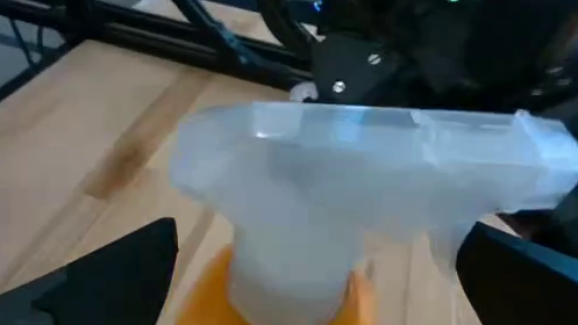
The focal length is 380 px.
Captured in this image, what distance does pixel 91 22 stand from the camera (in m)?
0.528

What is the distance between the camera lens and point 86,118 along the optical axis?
43.6 centimetres

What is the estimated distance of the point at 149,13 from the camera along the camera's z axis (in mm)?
559

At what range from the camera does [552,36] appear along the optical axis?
10.8cm

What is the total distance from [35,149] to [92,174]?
76 mm

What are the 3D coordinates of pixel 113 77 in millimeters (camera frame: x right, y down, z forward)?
(-230, -111, 494)

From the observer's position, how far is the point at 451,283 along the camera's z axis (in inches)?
13.12

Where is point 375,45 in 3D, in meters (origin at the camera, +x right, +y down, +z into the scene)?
(0.035, -0.047, 0.155)

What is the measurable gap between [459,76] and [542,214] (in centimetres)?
5.9

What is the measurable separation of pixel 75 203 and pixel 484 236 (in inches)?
14.34

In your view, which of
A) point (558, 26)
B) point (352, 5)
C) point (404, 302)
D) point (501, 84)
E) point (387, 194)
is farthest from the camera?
point (404, 302)

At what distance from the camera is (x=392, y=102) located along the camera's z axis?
0.507 feet

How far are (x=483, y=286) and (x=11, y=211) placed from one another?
39.4 cm

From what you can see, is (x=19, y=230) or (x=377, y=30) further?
(x=19, y=230)

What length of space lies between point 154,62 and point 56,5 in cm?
17.9

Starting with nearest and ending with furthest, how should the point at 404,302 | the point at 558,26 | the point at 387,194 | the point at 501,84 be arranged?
1. the point at 387,194
2. the point at 558,26
3. the point at 501,84
4. the point at 404,302

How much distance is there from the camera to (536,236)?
0.474ft

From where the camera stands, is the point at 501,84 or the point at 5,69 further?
the point at 5,69

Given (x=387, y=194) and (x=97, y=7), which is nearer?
(x=387, y=194)

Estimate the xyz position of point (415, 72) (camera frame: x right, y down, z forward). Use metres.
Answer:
(0.050, -0.035, 0.150)

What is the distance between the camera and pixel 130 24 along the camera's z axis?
550 millimetres

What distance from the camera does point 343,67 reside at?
0.152 m

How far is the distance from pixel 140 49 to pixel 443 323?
50.2 cm
